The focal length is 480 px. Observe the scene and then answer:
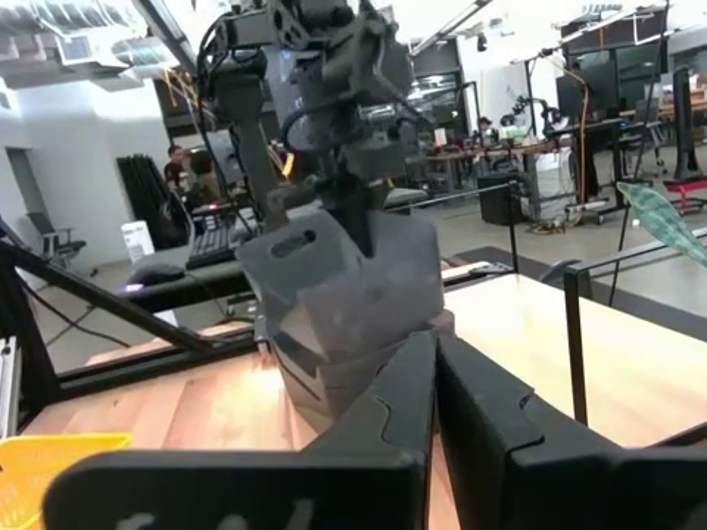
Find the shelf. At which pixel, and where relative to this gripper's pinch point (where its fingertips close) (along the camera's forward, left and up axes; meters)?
[617, 339], offset (0.351, -0.247, -0.056)

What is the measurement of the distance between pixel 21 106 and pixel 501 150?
13.535 feet

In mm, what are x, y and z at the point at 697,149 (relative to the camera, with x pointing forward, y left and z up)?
(3513, -2701, 909)

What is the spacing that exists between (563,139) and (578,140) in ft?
0.347

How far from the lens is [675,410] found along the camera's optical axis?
33.2 cm

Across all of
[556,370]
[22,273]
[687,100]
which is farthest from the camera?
[687,100]

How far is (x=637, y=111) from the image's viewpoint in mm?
3450

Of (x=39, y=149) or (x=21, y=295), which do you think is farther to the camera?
(x=39, y=149)

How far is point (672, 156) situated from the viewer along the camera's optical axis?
350.7 cm

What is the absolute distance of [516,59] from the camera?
14.536 ft

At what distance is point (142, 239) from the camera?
11.010 feet

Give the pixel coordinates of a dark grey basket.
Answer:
[352,295]

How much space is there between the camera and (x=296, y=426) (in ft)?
1.657

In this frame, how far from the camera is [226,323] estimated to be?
2.823 feet

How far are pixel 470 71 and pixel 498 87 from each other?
313 mm

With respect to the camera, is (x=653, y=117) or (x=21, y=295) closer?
(x=21, y=295)

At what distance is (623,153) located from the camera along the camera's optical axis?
348.6 centimetres

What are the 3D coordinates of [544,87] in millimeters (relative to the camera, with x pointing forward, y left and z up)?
(4344, -1794, 1667)

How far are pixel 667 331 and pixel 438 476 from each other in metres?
0.274
